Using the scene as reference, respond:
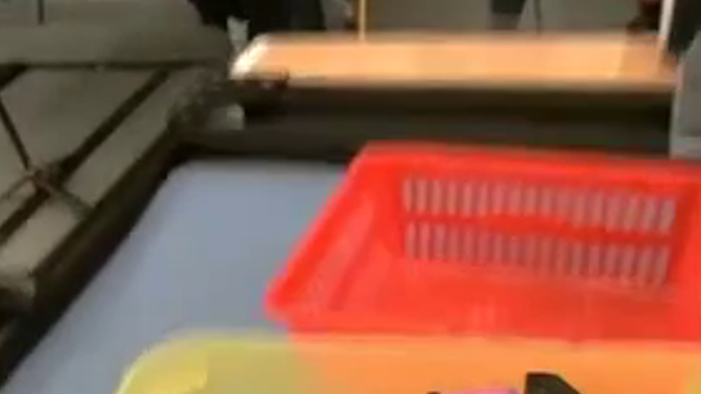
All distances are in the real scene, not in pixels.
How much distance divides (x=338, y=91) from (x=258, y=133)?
0.203 ft

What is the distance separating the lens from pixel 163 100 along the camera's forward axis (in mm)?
2552

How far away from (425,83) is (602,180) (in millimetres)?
198

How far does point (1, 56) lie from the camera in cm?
309.1

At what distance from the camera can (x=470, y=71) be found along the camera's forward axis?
20.77 inches

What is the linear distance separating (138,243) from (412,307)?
161 millimetres

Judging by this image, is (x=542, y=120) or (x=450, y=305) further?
(x=542, y=120)

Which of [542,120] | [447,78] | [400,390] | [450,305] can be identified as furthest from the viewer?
[447,78]

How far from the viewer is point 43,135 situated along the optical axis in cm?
248.6

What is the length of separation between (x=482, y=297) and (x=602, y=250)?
2.18 inches

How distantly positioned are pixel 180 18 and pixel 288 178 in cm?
278.5

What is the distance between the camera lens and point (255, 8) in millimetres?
2084

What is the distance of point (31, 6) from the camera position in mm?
3525

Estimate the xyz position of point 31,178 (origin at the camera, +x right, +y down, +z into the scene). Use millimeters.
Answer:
(-854, -46, 2201)

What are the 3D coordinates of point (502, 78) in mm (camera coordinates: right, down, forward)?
(95, -72, 507)

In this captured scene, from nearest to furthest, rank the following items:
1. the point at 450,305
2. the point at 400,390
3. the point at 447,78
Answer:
the point at 400,390 < the point at 450,305 < the point at 447,78

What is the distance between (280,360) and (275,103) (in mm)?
279

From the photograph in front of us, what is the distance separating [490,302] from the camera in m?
0.352

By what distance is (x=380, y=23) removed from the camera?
277.0 centimetres

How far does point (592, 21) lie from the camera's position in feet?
8.202

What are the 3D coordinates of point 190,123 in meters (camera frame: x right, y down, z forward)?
(-0.097, -0.044, 0.506)

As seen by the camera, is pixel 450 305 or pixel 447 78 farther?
pixel 447 78

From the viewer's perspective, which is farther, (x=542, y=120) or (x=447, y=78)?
(x=447, y=78)
